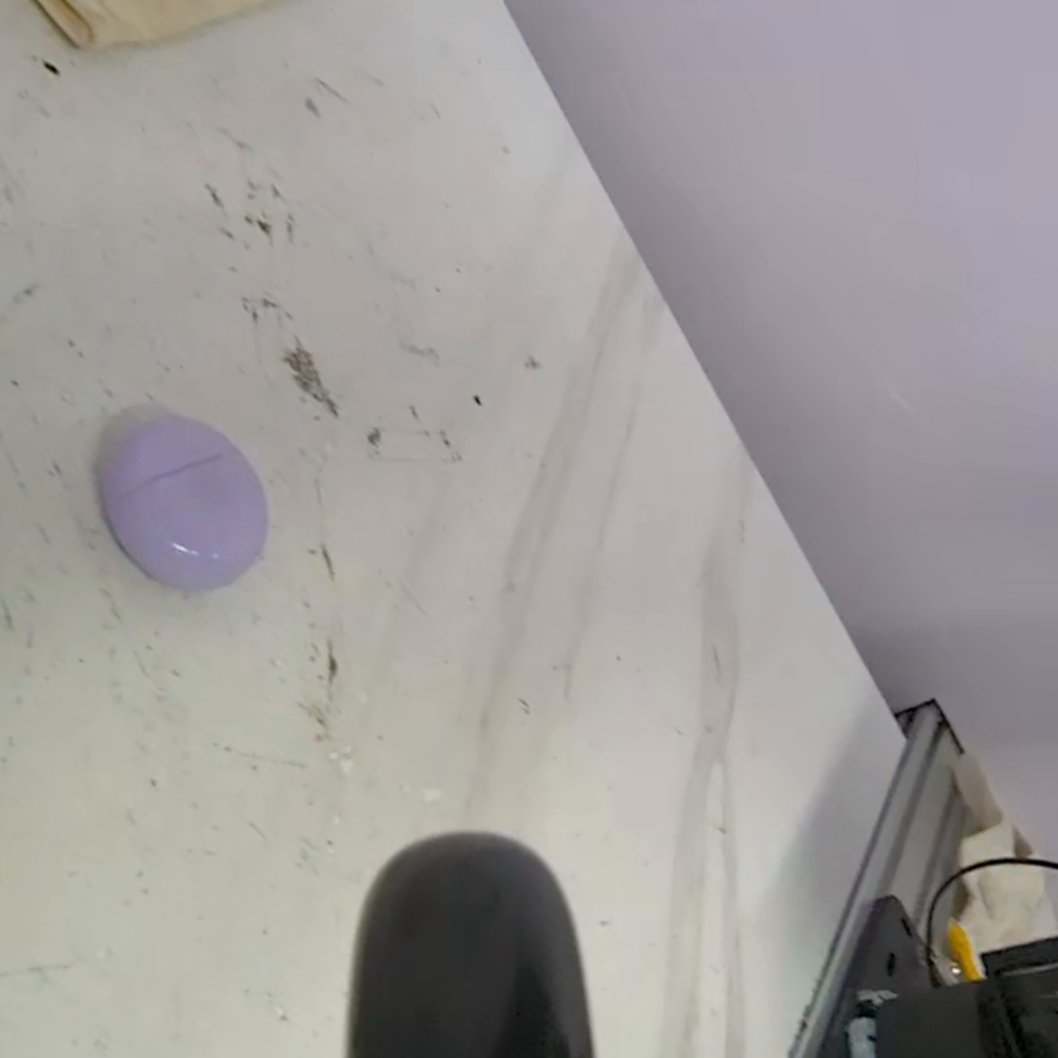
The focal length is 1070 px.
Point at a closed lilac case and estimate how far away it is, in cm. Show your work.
Location: (180, 497)
Endpoints: (120, 547), (237, 446)
Apparent size = sqrt((237 - 120)^2 + (547 - 446)^2) = 155 px
Physical size: about 4.5 cm
Distance = focal length * physical size / apparent size = 1070 * 4.5 / 155 = 31.1 cm
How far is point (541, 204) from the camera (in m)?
0.59
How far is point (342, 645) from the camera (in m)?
0.35
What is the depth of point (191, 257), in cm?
37.2
